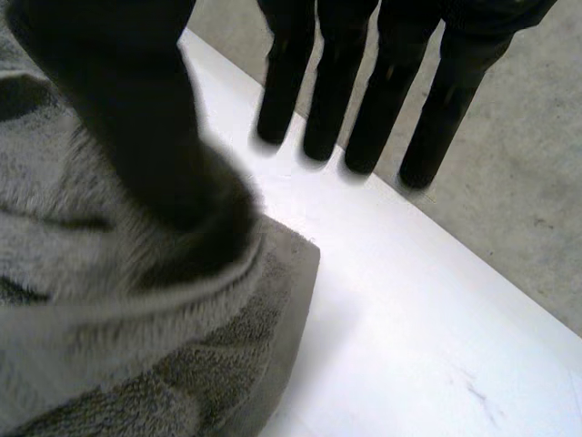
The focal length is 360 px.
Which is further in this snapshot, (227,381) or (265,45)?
(265,45)

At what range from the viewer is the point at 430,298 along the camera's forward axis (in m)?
0.37

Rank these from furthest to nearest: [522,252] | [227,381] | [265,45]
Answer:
1. [265,45]
2. [522,252]
3. [227,381]

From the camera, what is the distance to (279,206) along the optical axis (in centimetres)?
37.3

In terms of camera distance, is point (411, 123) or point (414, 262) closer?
point (414, 262)

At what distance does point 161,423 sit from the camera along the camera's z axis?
5.16 inches

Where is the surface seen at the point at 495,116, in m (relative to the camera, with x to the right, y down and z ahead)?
(0.336, -0.160, 0.576)

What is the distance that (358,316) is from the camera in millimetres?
293

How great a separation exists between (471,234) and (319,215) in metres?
0.37

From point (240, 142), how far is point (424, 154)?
1.197 ft

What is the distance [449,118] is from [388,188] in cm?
56.4

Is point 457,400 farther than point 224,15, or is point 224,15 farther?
point 224,15

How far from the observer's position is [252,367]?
7.19 inches

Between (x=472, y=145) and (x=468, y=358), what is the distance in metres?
0.40

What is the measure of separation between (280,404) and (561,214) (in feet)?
1.83

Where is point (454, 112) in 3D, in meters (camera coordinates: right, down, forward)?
(0.055, -0.034, 0.117)

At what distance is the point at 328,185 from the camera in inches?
19.44

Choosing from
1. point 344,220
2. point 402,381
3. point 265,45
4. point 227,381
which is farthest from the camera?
point 265,45

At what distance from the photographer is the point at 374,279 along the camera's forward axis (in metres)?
0.35

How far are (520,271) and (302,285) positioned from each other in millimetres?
495

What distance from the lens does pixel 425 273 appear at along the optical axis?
41.5cm

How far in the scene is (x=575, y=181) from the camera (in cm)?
53.3

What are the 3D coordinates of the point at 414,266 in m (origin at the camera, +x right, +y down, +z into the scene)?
(0.147, 0.059, 0.415)
